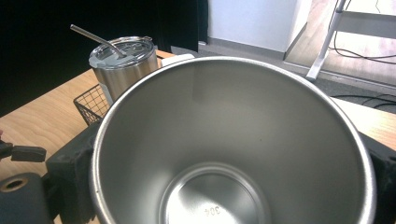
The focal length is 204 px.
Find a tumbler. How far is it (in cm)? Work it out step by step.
Position in the image: (124, 66)
Opposite edges: (96, 76), (154, 48)
Size in the image = sqrt((154 - 96)^2 + (76 - 48)^2) = 64 px
Actual size: about 8.3 cm
Distance = focal length * actual size / size in the image = 204 * 8.3 / 64 = 26.5 cm
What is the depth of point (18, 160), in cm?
29.7
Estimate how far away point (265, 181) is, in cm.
10.0
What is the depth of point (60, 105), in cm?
46.9
